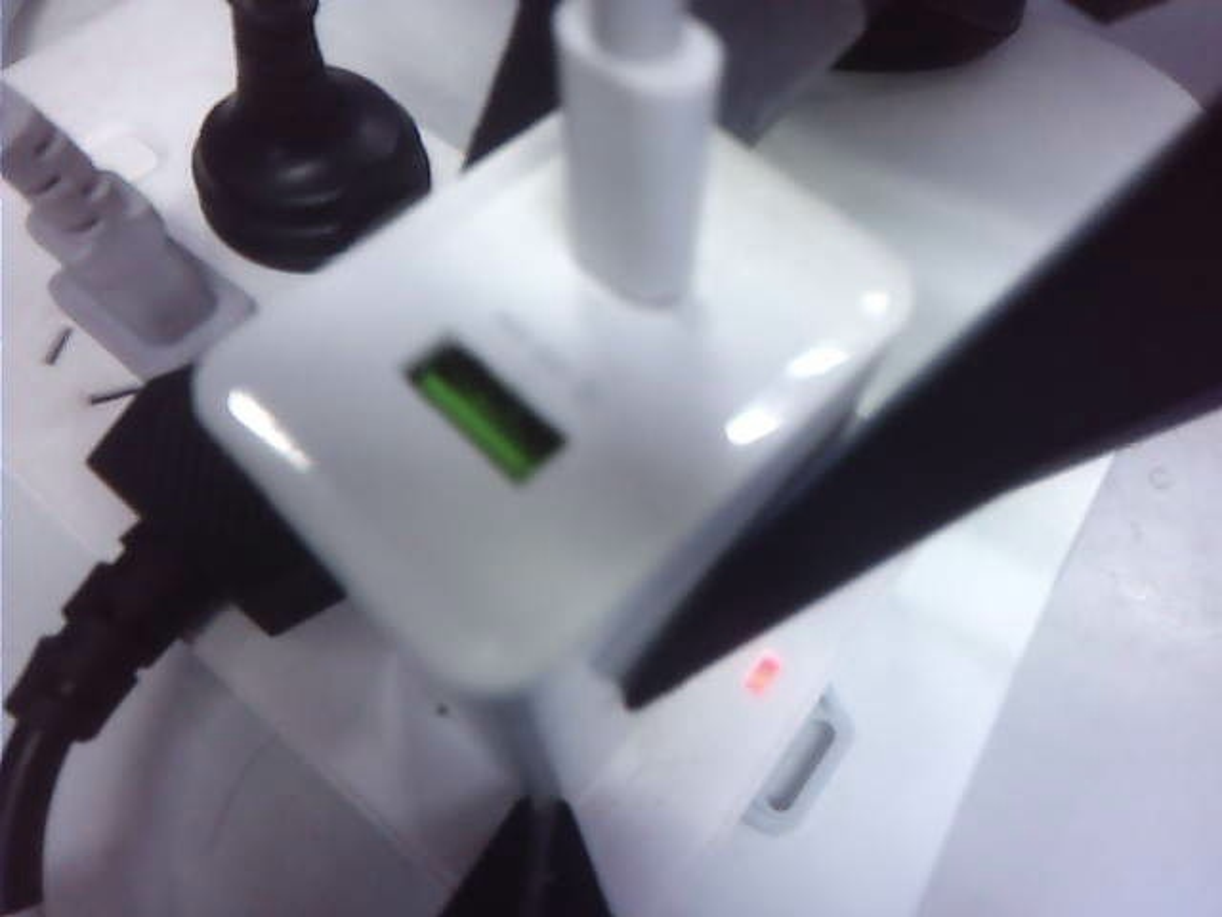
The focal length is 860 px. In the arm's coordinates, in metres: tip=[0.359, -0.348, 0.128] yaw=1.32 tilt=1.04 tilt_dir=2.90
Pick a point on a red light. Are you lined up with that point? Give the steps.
Red light: pixel (766, 669)
Where the gripper would land if lowered straight down: (565, 854)
Offset right in the picture ≈ 0.032 m
Offset up in the picture ≈ 0.029 m
Picture right, in the arm's axes = (cos(yaw), sin(yaw)) = (cos(1.32), sin(1.32)) = (0.248, 0.969)
Picture up, in the arm's axes = (-sin(yaw), cos(yaw)) = (-0.969, 0.248)
Move = offset right * picture right + offset up * picture up = 0.032 * (0.248, 0.969) + 0.029 * (-0.969, 0.248) = (-0.020, 0.038) m
New position = tip + move = (0.359, -0.348) + (-0.020, 0.038) = (0.339, -0.310) m
Distance to move = sqrt((-0.020)^2 + 0.038^2) = 0.043 m
Lined up (within 0.02 m)? 0.043 >= 0.02, so no
